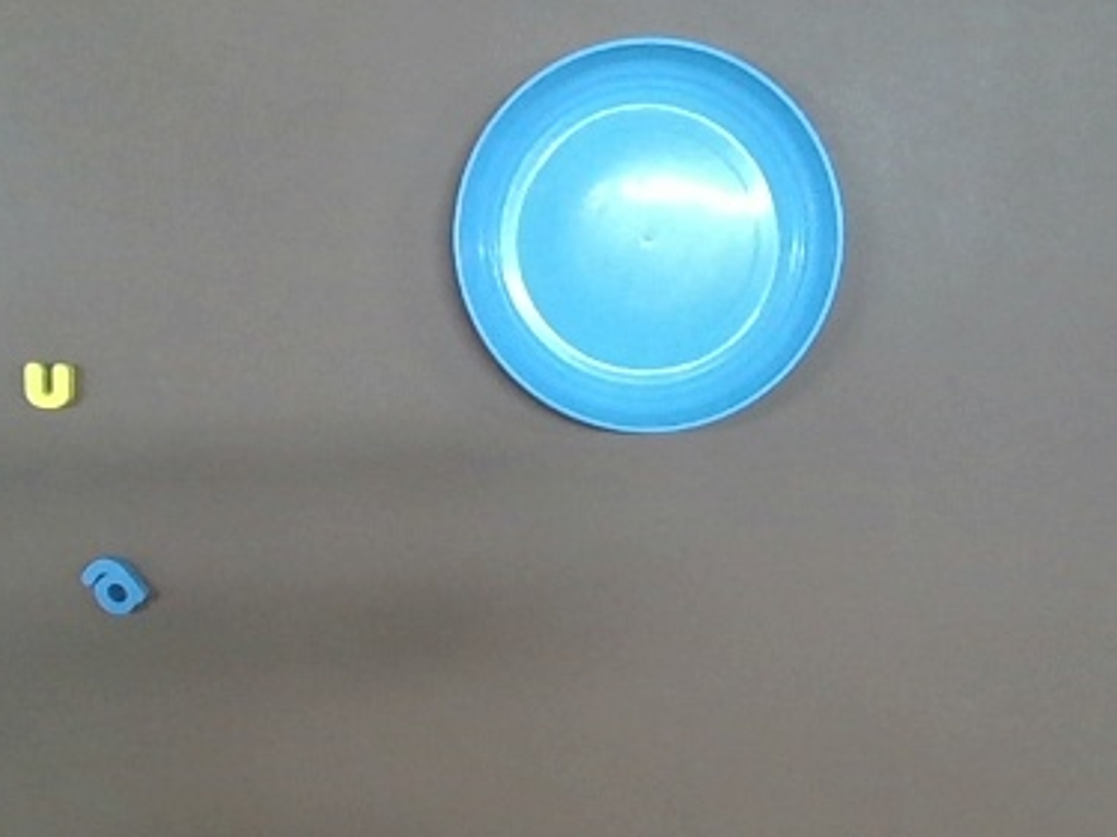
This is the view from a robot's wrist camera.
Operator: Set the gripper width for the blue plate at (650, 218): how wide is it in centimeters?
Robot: ~19.7 centimetres.
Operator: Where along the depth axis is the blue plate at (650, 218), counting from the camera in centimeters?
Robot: ~60.0 centimetres.
